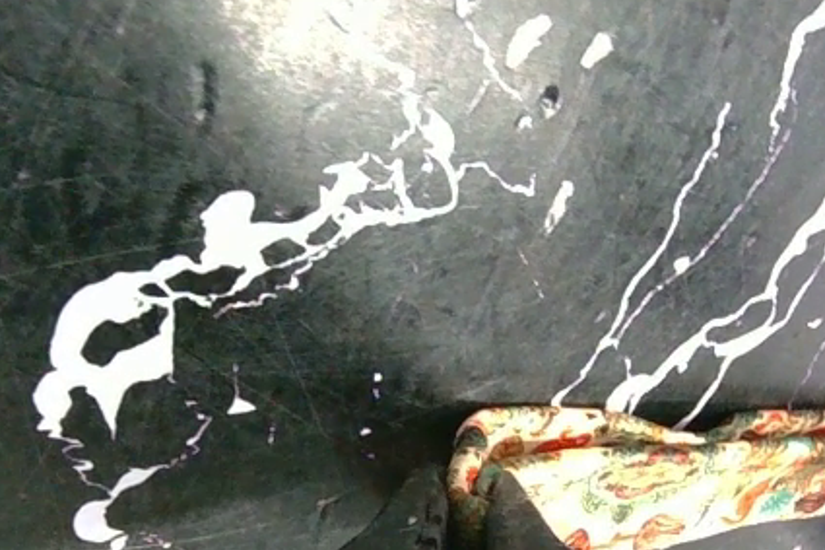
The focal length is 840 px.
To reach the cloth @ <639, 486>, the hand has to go right.
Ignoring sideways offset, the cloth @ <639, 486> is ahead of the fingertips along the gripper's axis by 19 millimetres.
